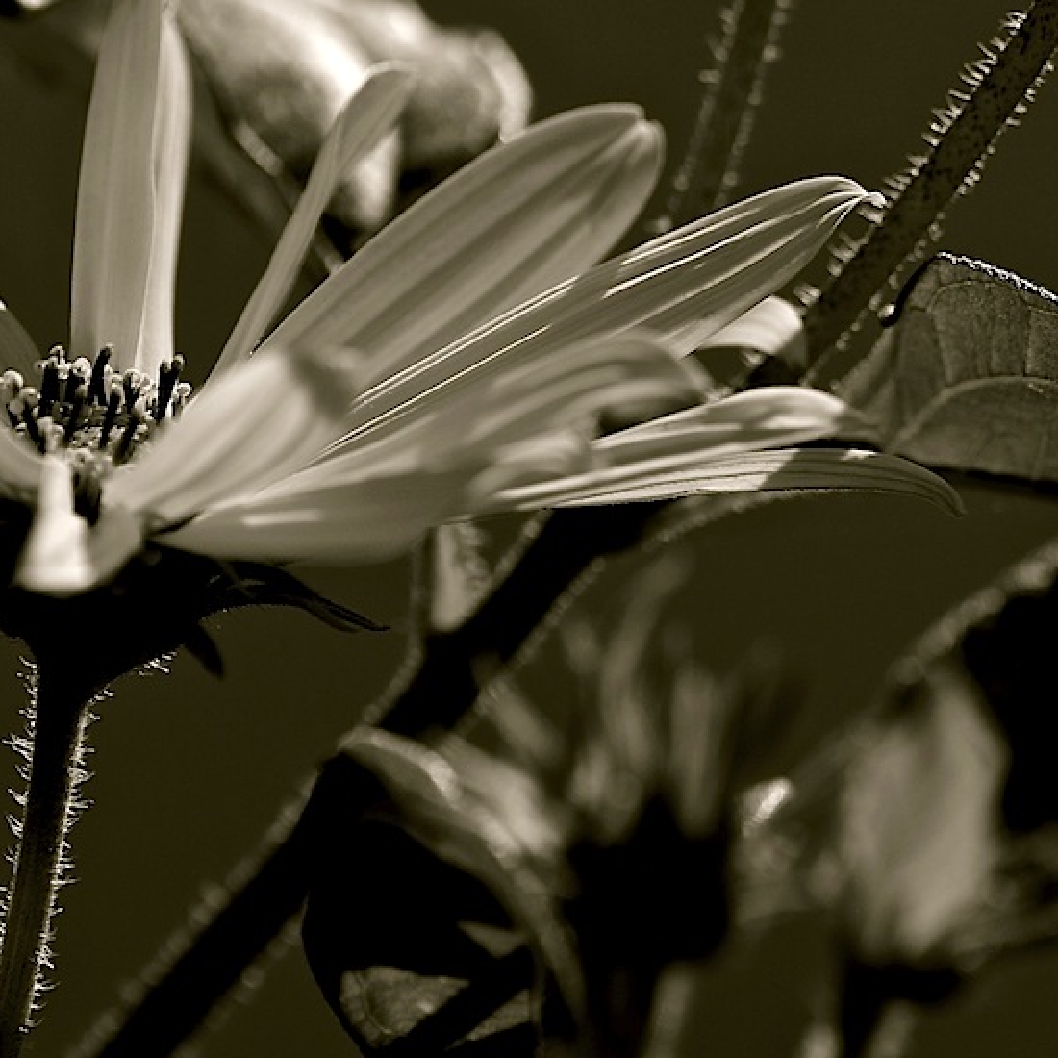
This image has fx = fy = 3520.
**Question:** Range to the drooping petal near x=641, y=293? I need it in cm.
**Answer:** It's 17.8 centimeters away.

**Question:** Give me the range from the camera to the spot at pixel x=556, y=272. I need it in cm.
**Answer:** The depth is 17.9 centimeters.

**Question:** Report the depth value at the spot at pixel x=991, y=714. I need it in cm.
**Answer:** Approximately 16.6 centimeters.

